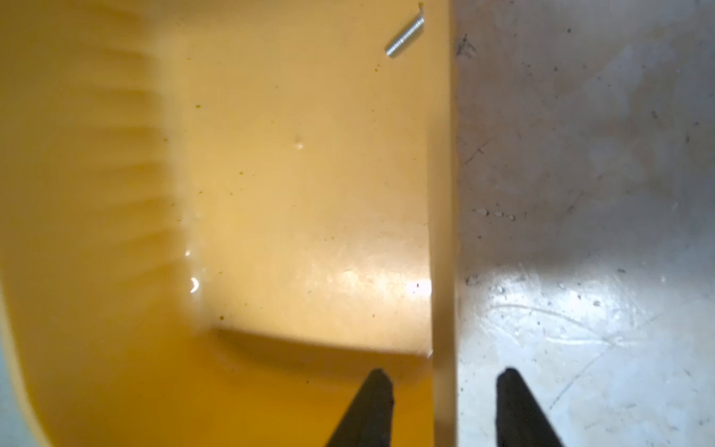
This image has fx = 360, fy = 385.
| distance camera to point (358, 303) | 6.6 inches |
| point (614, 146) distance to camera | 4.4 inches |
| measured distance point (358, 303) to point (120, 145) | 4.7 inches |
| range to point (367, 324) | 6.6 inches |
